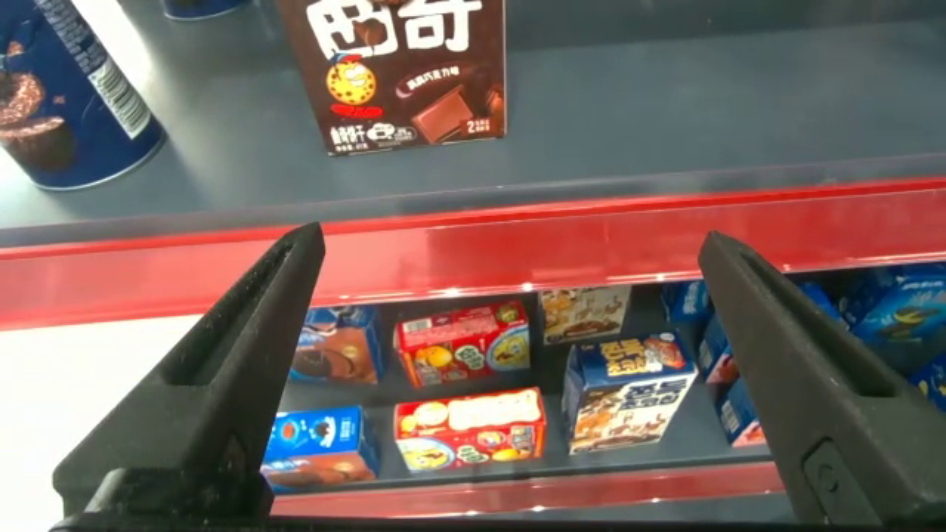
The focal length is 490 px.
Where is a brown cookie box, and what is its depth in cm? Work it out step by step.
Pixel: (393, 74)
Endpoints: (303, 78), (505, 75)
Span in the image = √((505 − 303)² + (78 − 75)²) = 202 px
Real span ≈ 9.2 cm
Distance = focal length × real span ÷ span in the image = 490 × 9.2 ÷ 202 = 22.3 cm
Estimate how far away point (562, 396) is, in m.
0.585
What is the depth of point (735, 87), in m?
0.278
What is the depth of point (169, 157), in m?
0.263
